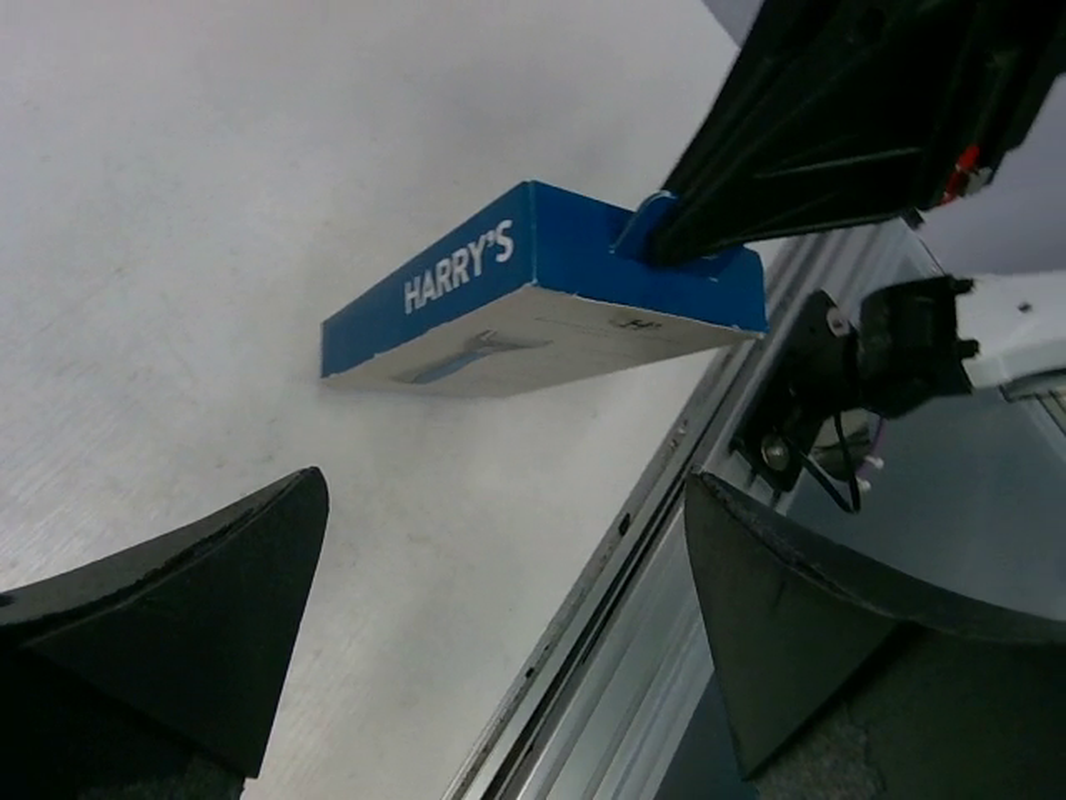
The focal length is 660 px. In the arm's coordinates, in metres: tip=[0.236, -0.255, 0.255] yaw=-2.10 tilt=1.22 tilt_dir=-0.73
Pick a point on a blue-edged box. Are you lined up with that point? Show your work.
Blue-edged box: at (527, 299)
Where the gripper would land, going straight down: (311, 544)
Offset right in the image ≈ 0.020 m
Offset up in the image ≈ 0.063 m
Image right, in the arm's axes = (cos(yaw), sin(yaw)) = (cos(-2.10), sin(-2.10)) = (-0.505, -0.863)
Image up, in the arm's axes = (-sin(yaw), cos(yaw)) = (0.863, -0.505)
Move = offset right × image right + offset up × image up = 0.020 × (-0.505, -0.863) + 0.063 × (0.863, -0.505) = (0.044, -0.049) m
Goal = tip + move = (0.236, -0.255) + (0.044, -0.049) = (0.280, -0.304) m
Length of the move = √(0.044² + (-0.049)²) = 0.066 m
Lined up (within 0.02 m)? 0.066 ≥ 0.02, so no
